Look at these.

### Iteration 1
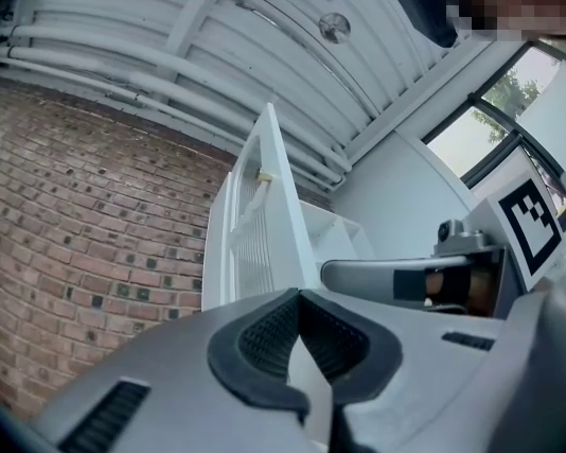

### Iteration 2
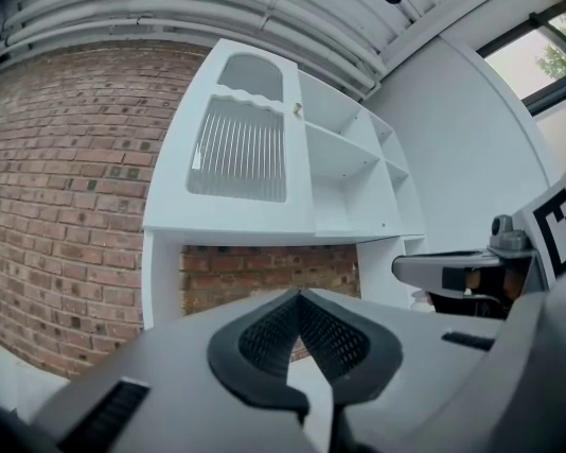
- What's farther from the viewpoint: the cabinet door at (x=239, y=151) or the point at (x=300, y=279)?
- the point at (x=300, y=279)
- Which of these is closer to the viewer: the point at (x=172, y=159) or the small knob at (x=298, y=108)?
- the point at (x=172, y=159)
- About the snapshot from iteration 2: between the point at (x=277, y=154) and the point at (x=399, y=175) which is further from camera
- the point at (x=399, y=175)
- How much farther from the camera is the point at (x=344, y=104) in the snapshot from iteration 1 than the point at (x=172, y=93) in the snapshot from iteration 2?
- 28.1 inches
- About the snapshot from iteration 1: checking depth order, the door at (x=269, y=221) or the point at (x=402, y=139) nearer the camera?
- the door at (x=269, y=221)
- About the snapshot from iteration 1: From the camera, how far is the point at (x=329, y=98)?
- 47.5 inches
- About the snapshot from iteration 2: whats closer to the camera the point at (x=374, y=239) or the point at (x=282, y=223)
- the point at (x=282, y=223)
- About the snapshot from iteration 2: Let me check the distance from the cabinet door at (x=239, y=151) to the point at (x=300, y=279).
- 21.1 inches
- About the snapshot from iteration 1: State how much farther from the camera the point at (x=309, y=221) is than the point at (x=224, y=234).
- 20.4 inches
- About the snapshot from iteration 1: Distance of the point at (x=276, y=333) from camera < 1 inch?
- no
